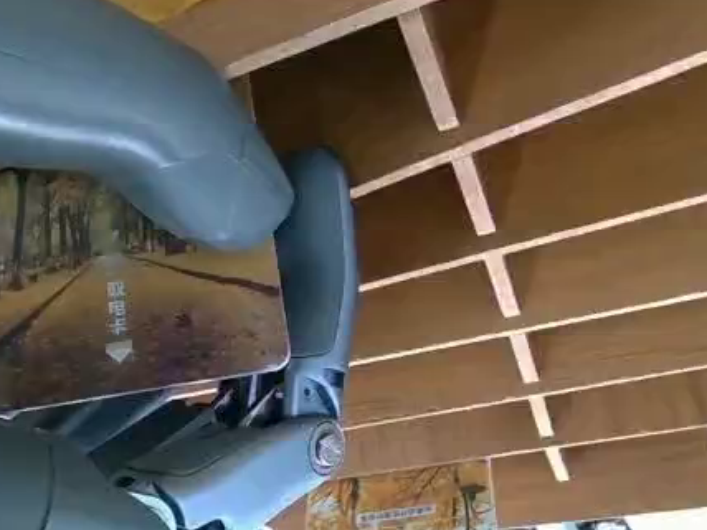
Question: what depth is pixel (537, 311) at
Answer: 165 mm

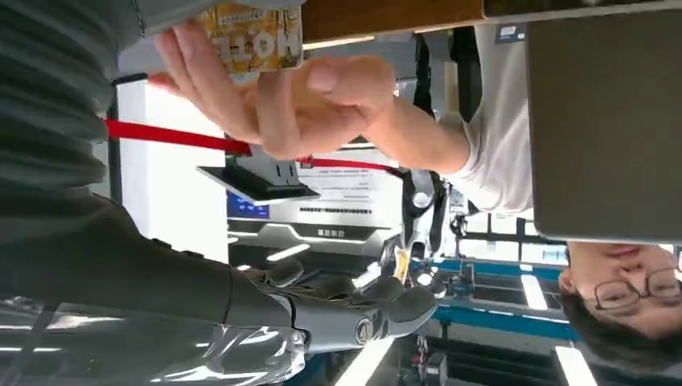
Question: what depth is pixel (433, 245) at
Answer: 1964 mm

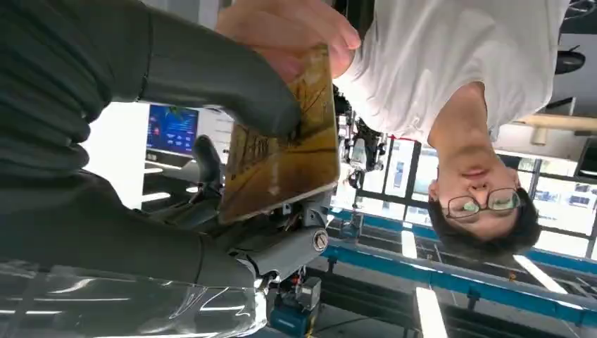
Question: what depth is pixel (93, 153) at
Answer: 3200 mm

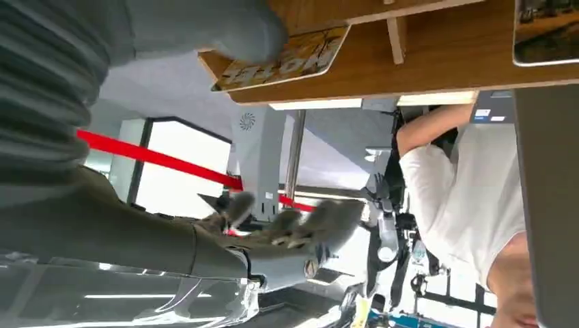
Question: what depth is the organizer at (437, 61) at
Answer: 125 mm

